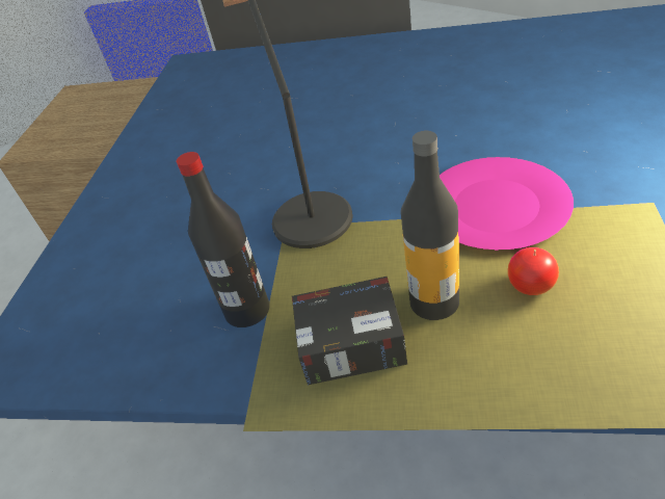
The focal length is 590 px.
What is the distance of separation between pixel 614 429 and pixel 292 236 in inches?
22.99

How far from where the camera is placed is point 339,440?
167.3 centimetres

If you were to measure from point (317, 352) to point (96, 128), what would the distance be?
1217 mm

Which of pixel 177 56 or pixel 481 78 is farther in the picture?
pixel 177 56

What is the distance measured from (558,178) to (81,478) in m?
1.531

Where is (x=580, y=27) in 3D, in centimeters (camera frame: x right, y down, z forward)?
(62.3, -55.8, 148.5)

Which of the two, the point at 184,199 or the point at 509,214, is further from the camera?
the point at 184,199

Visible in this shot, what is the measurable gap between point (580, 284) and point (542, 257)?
0.089 m

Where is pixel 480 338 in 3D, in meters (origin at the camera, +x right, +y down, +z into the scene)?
(0.214, 0.129, 0.854)

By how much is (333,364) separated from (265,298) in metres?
0.184

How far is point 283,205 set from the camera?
1.123 m

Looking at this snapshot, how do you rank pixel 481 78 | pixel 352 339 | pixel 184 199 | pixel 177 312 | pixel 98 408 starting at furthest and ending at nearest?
pixel 481 78 > pixel 184 199 > pixel 177 312 > pixel 98 408 > pixel 352 339

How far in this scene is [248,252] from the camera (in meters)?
0.872

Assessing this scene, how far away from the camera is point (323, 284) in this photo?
0.982m

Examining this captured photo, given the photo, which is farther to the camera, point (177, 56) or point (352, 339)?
point (177, 56)

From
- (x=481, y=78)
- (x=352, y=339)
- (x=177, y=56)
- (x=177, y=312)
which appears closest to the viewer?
(x=352, y=339)

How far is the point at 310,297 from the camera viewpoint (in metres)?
0.872

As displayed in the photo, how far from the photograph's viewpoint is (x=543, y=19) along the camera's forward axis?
5.081ft

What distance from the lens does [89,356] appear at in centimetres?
94.9

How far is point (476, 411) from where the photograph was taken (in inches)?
30.43

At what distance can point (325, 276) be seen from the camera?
3.264 ft

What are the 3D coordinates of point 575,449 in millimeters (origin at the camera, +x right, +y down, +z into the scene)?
(636, 524, 1547)

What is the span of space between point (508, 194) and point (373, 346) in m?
0.436
